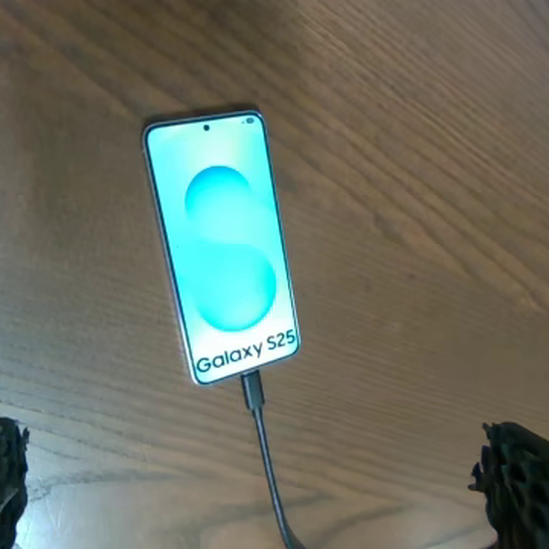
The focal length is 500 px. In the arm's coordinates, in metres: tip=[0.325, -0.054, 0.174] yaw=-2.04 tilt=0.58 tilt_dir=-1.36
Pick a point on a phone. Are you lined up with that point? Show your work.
Phone: at (209, 166)
Where the gripper would land: (89, 307)
Gap right in the image ≈ 0.062 m
Gap up in the image ≈ 0.074 m
Image right, in the arm's axes = (cos(yaw), sin(yaw)) = (cos(-2.04), sin(-2.04)) = (-0.452, -0.892)
Image up, in the arm's axes = (-sin(yaw), cos(yaw)) = (0.892, -0.452)
Move = gap right × image right + gap up × image up = 0.062 × (-0.452, -0.892) + 0.074 × (0.892, -0.452) = (0.038, -0.089) m
Target = tip + move = (0.325, -0.054) + (0.038, -0.089) = (0.363, -0.143) m
Length of the move = √(0.038² + (-0.089)²) = 0.097 m
Lined up (within 0.02 m)? 0.097 ≥ 0.02, so no
